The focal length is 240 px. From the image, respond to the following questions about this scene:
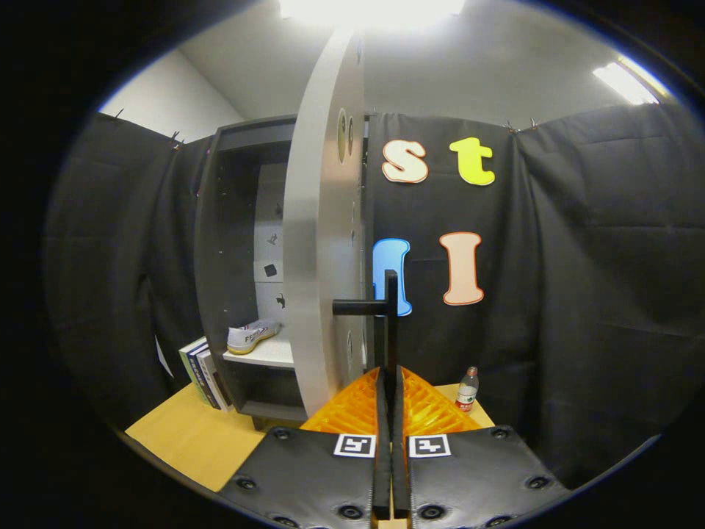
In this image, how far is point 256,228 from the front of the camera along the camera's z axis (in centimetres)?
29.5

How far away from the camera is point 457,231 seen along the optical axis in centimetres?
37.0

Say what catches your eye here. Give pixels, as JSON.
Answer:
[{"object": "stiff grey cabinet door", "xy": [319, 242]}]

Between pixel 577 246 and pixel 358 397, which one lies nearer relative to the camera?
pixel 358 397

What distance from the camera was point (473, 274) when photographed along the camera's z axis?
14.71 inches

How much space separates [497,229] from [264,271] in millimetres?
380

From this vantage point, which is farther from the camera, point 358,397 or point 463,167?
point 463,167

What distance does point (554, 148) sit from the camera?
27.2cm

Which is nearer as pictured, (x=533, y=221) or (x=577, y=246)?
(x=577, y=246)

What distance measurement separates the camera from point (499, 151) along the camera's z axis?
34.9 cm

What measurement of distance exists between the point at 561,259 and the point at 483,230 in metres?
0.159

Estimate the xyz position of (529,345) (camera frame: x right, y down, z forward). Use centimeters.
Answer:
(33.3, 18.0, 34.6)

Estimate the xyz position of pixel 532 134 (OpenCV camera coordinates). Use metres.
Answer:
(0.334, -0.308, 0.304)

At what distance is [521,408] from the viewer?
0.341 m

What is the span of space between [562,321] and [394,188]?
0.399 metres

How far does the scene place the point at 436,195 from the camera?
36.6 cm

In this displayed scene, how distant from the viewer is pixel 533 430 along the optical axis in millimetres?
281

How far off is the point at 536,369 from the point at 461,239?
338 millimetres
